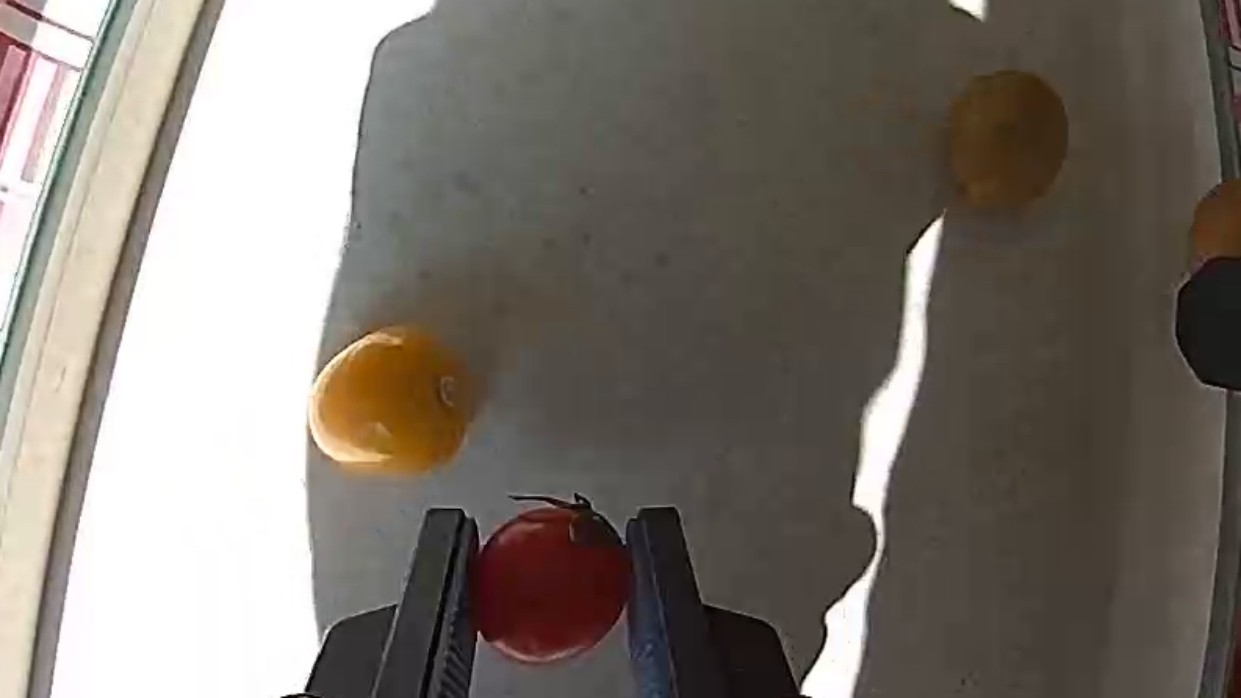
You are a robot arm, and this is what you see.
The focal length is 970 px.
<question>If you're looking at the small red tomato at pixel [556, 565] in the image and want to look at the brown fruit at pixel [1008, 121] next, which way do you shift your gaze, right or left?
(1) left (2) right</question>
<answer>(2) right</answer>
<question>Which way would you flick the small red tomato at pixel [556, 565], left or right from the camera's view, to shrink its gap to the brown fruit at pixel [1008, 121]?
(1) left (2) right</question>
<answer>(2) right</answer>
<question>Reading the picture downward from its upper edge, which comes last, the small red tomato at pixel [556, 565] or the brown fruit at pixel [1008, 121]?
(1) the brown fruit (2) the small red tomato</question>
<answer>(2) the small red tomato</answer>
